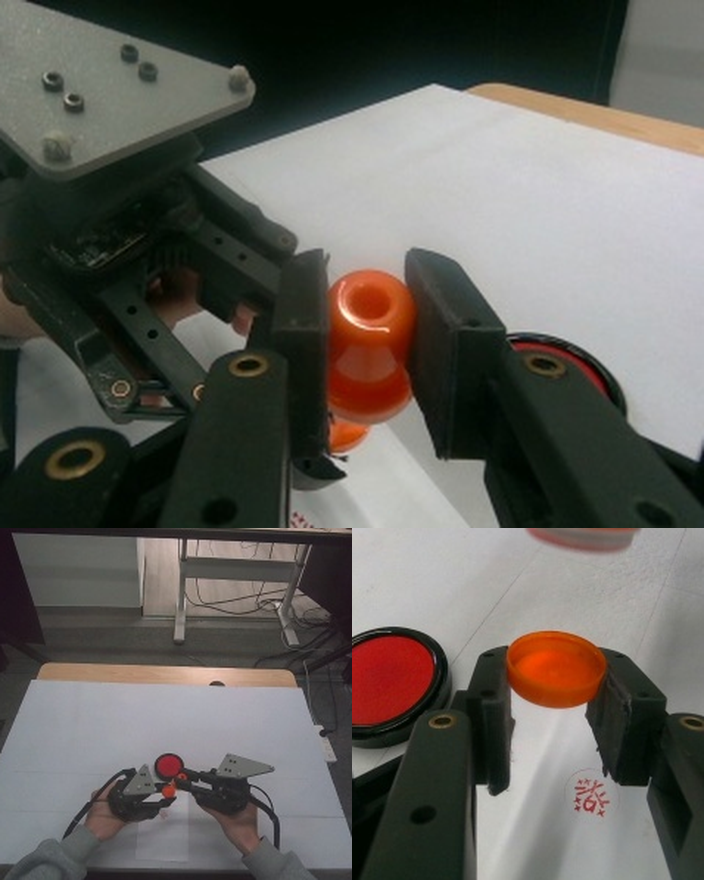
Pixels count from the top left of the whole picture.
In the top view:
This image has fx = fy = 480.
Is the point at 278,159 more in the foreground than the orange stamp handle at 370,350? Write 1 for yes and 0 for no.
0
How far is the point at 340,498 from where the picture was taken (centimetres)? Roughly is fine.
about 20 centimetres
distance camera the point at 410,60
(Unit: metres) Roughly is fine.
about 0.85 metres
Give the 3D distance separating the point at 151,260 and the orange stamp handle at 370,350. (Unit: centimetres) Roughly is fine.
about 10 centimetres
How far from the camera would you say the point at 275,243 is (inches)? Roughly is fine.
about 7 inches
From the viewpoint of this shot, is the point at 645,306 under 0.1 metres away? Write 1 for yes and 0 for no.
0
